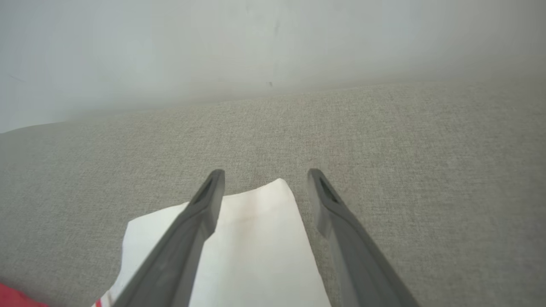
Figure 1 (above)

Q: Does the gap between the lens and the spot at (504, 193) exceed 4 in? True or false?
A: true
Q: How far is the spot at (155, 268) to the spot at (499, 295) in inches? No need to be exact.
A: Somewhere around 7 in.
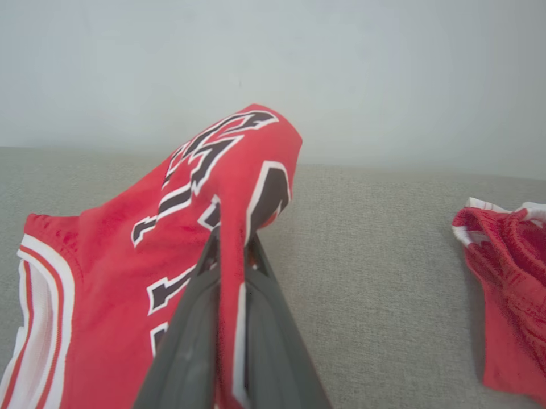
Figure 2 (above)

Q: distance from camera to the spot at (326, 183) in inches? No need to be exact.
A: It's about 10 in away.
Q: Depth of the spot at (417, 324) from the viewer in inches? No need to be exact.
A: Close to 7 in.
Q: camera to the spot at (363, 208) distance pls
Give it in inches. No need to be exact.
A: Its depth is about 9 in.
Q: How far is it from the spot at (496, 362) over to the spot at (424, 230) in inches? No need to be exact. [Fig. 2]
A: It comes to 4 in.
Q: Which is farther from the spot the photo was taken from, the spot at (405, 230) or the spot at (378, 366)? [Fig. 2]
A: The spot at (405, 230) is more distant.
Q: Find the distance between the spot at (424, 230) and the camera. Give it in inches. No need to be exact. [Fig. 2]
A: That's 9 in.
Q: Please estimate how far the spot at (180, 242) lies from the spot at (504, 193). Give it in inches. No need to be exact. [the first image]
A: Just about 9 in.
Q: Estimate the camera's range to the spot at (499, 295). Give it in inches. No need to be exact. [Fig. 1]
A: Estimated at 5 in.
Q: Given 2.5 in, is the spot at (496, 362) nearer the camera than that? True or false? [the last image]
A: false
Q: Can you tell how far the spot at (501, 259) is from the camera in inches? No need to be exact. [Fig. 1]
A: Estimated at 5 in.
